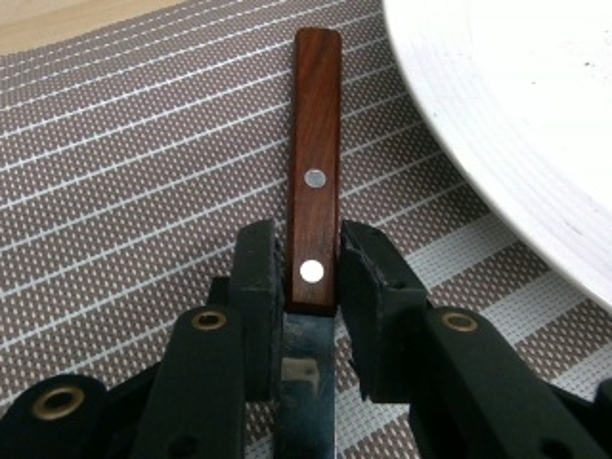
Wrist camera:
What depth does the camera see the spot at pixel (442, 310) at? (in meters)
0.073 meters
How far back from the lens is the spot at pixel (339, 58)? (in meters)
0.127 meters
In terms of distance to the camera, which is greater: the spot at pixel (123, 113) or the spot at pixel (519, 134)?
The spot at pixel (123, 113)
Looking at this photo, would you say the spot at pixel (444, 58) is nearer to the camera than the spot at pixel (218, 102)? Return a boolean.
True
